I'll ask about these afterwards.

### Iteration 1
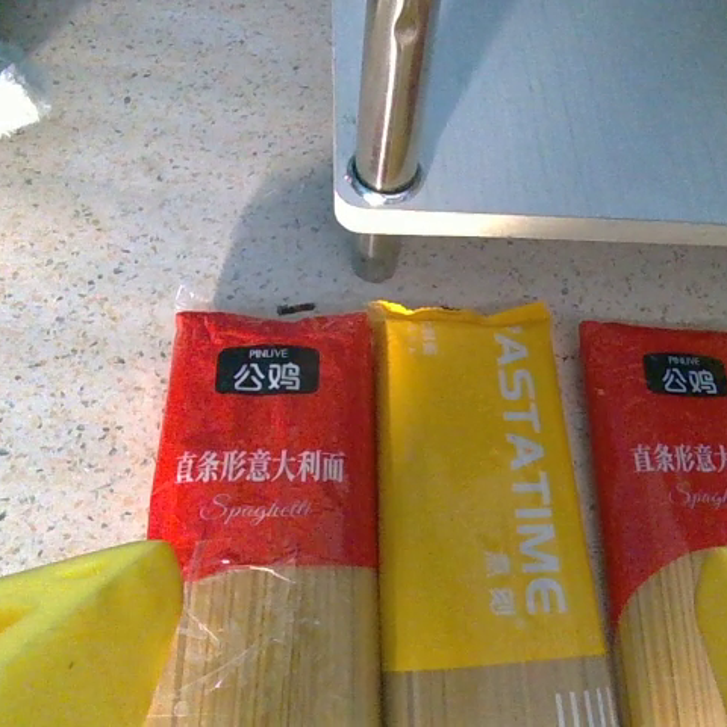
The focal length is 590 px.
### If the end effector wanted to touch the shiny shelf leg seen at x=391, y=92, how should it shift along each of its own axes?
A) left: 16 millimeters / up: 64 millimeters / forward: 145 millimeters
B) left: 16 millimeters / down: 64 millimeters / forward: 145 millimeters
A)


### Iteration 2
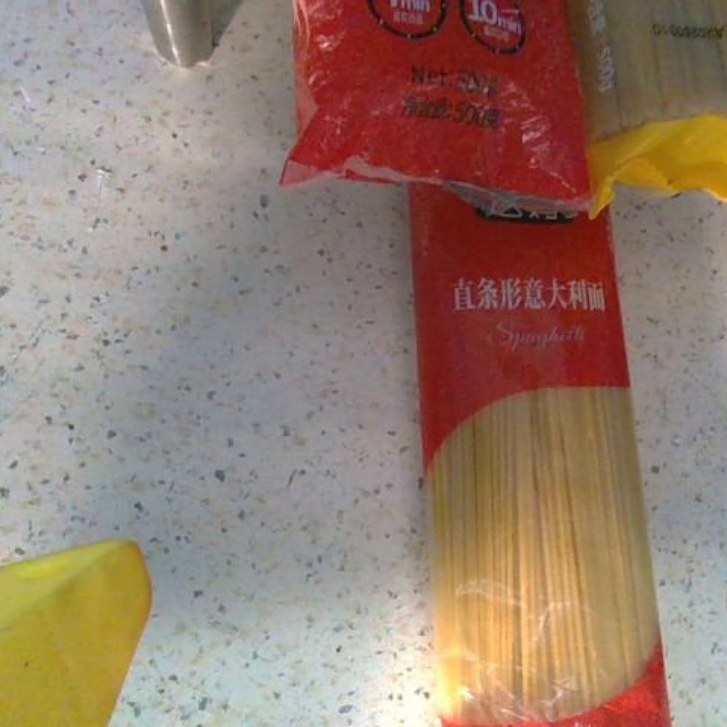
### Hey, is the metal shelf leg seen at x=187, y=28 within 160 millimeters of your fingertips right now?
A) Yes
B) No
B)

